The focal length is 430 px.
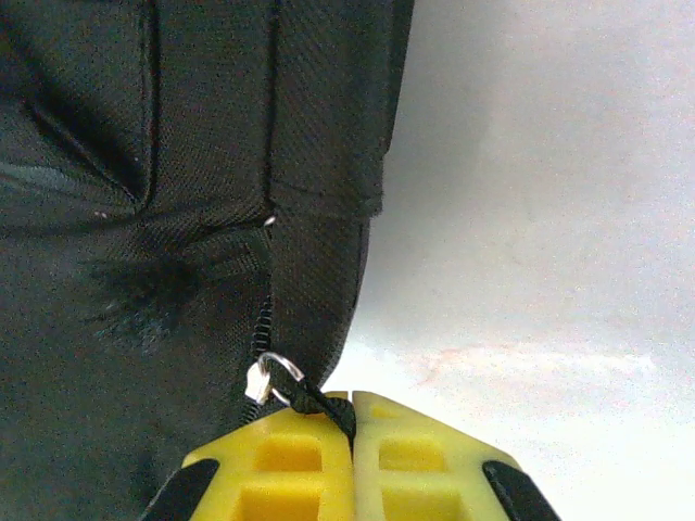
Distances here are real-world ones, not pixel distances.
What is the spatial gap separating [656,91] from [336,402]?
103mm

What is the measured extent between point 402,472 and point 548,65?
0.102 metres

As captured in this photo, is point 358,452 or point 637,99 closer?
point 358,452

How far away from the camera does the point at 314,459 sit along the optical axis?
7.2 centimetres

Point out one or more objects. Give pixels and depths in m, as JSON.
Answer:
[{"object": "soft black fabric backpack", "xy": [130, 217], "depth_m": 0.137}]

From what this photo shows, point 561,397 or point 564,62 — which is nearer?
point 564,62

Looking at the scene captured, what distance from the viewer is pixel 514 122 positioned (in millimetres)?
115

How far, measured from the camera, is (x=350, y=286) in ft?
0.283

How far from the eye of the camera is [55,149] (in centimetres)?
13.6

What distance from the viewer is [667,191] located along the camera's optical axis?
0.106 metres

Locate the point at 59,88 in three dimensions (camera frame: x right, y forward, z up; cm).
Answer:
(-9.1, 13.4, 5.4)

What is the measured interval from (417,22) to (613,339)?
107mm

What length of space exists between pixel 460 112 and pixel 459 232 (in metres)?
0.036

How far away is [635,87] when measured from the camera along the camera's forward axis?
10.1 centimetres

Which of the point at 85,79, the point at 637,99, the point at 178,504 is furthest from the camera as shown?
the point at 85,79

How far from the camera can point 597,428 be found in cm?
13.4

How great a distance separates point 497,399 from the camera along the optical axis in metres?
0.146

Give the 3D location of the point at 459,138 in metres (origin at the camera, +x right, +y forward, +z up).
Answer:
(0.033, 0.123, 0.035)
